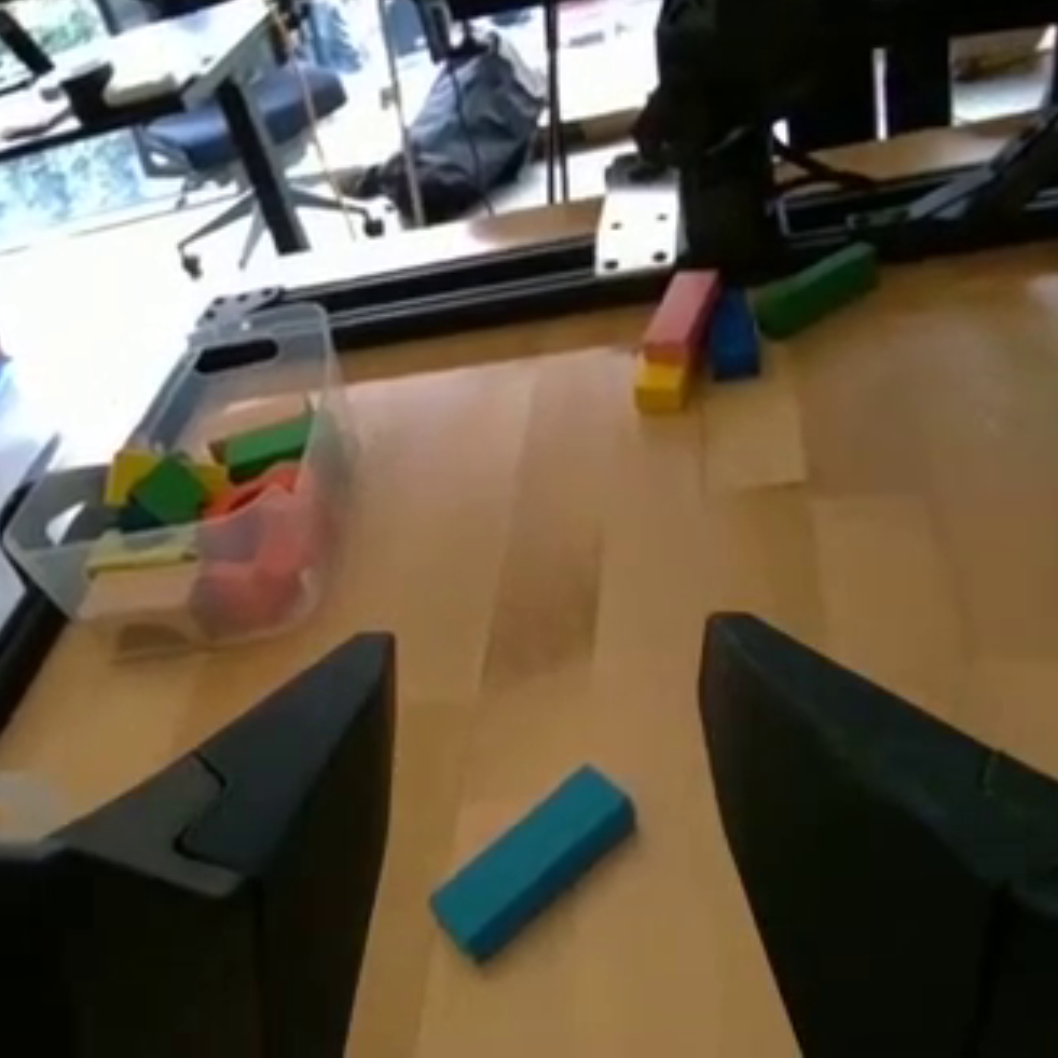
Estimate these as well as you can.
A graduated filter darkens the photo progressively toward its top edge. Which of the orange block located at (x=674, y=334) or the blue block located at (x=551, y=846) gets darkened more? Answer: the orange block
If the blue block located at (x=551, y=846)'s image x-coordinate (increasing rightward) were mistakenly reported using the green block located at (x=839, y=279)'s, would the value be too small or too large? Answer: too large
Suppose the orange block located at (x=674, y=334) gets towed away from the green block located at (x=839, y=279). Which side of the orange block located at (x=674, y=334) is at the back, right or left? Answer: right
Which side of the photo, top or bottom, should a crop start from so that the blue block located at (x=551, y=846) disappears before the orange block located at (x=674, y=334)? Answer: bottom
